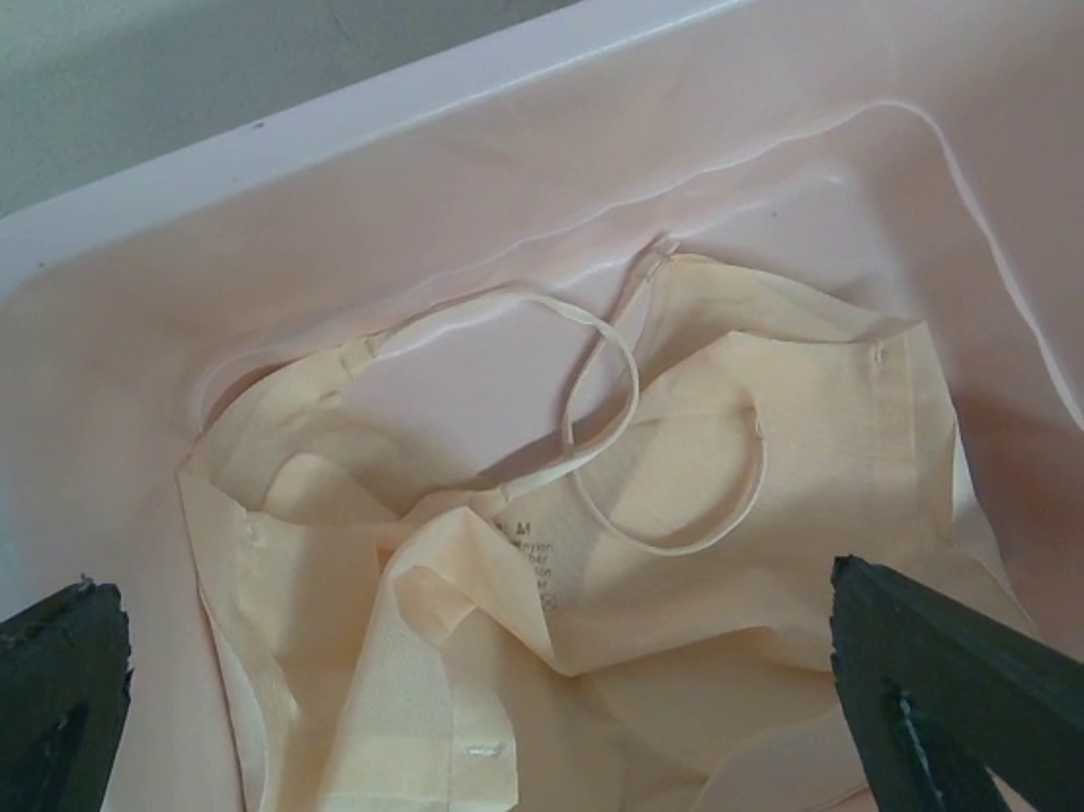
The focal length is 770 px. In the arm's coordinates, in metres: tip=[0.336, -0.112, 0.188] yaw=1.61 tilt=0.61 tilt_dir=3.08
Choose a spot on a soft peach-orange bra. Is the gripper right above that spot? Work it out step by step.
Soft peach-orange bra: at (655, 539)
Where the gripper would land: (446, 531)
Error right in the picture ≈ 0.071 m
Error up in the picture ≈ -0.007 m
Picture right, in the arm's axes = (cos(yaw), sin(yaw)) = (cos(1.61), sin(1.61)) = (-0.039, 0.999)
Picture up, in the arm's axes = (-sin(yaw), cos(yaw)) = (-0.999, -0.039)
Move = error right × picture right + error up × picture up = 0.071 × (-0.039, 0.999) + (-0.007) × (-0.999, -0.039) = (0.004, 0.071) m
New position = tip + move = (0.336, -0.112) + (0.004, 0.071) = (0.340, -0.041) m
Distance to move = √(0.004² + 0.071²) = 0.071 m
Lined up (within 0.02 m)? 0.071 ≥ 0.02, so no
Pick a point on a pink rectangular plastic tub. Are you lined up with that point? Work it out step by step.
Pink rectangular plastic tub: at (323, 121)
Where the gripper would land: (446, 531)
Error right in the picture ≈ -0.023 m
Error up in the picture ≈ 0.079 m
Picture right, in the arm's axes = (cos(yaw), sin(yaw)) = (cos(1.61), sin(1.61)) = (-0.039, 0.999)
Picture up, in the arm's axes = (-sin(yaw), cos(yaw)) = (-0.999, -0.039)
Move = error right × picture right + error up × picture up = -0.023 × (-0.039, 0.999) + 0.079 × (-0.999, -0.039) = (-0.078, -0.026) m
New position = tip + move = (0.336, -0.112) + (-0.078, -0.026) = (0.258, -0.138) m
Distance to move = √((-0.078)² + (-0.026)²) = 0.082 m
Lined up (within 0.02 m)? 0.082 ≥ 0.02, so no
